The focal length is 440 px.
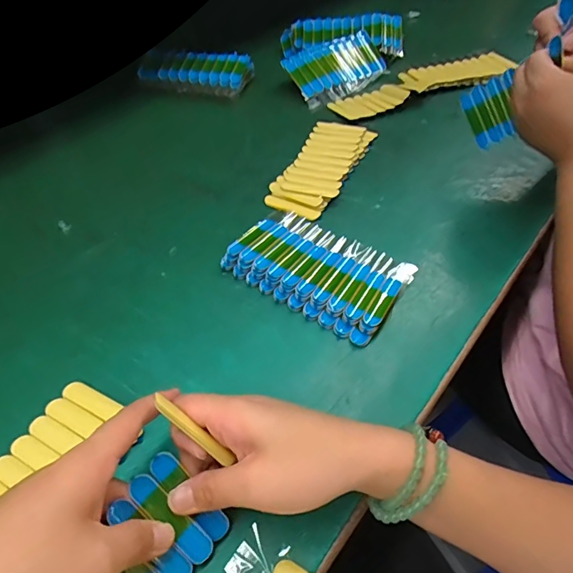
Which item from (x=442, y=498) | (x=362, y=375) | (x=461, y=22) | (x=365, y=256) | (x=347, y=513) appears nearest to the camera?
(x=442, y=498)

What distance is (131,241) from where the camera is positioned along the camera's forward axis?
440 millimetres

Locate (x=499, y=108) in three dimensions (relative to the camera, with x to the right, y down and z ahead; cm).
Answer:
(22.4, -18.7, 46.2)

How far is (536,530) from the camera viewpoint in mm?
254

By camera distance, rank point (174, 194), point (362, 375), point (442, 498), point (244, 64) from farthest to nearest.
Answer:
point (244, 64) > point (174, 194) > point (362, 375) > point (442, 498)

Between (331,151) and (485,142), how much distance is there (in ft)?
0.550

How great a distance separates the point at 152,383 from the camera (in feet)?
1.098

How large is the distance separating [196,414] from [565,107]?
15.14 inches

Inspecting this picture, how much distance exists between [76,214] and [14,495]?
0.336 m

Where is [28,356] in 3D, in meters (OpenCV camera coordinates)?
(-0.207, 0.056, 0.352)

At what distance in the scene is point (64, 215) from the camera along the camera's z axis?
46.2 centimetres

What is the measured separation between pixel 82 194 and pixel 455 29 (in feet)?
3.445

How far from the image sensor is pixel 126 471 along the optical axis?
288 millimetres

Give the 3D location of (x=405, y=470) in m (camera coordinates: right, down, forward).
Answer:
(0.065, 0.101, 0.241)

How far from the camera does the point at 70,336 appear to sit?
1.200 ft

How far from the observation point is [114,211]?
46.7cm

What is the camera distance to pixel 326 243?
42.8cm

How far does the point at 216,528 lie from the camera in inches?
10.27

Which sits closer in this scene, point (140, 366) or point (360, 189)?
point (140, 366)

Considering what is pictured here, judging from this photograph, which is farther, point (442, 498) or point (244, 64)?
point (244, 64)

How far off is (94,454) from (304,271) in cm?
22.9

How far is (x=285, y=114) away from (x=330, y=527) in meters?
0.493
